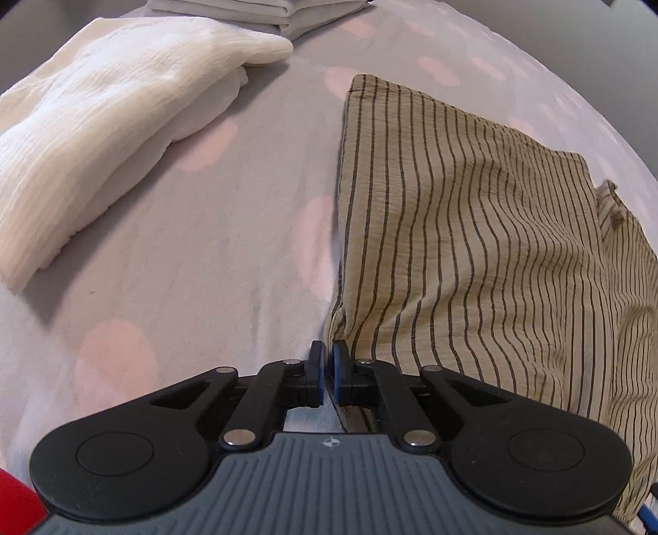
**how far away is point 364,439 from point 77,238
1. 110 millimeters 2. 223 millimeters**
2. 223 millimeters

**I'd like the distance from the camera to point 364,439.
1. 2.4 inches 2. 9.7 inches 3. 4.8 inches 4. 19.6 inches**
1. 2.4 inches

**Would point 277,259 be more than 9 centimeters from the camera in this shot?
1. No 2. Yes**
2. Yes

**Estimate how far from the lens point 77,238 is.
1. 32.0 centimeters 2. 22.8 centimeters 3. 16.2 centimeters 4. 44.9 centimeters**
3. 16.2 centimeters

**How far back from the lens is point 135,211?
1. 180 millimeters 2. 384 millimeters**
1. 180 millimeters

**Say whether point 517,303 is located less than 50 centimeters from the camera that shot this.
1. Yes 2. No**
1. Yes

